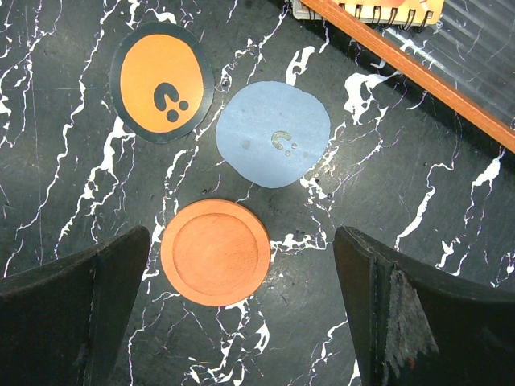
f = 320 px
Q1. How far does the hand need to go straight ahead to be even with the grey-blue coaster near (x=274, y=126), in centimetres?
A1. 11.9

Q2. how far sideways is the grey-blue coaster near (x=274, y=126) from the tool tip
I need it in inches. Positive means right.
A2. +0.9

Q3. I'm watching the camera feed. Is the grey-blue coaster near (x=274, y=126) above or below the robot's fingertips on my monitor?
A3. above

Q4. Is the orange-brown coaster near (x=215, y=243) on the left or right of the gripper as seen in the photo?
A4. left

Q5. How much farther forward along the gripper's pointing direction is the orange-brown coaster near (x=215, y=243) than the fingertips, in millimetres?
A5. 52

